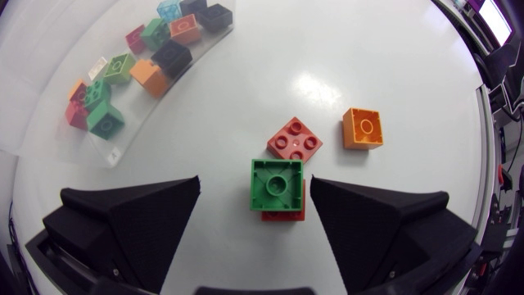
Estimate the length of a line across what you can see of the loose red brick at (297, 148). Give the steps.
Physical span ≈ 3.1 cm
Edge pixels: (279, 130), (308, 159)
Span in the image = √((308 - 279)² + (159 - 130)²) = 41 px
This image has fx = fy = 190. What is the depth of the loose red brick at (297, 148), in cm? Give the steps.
Depth = focal length · physical span / span in the image = 190 · 3.1 / 41 = 14.4 cm
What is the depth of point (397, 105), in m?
0.167
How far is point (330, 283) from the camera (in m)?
0.116
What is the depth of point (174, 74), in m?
0.170
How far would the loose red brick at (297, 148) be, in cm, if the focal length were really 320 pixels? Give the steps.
Depth = focal length · physical span / span in the image = 320 · 3.1 / 41 = 24.2 cm
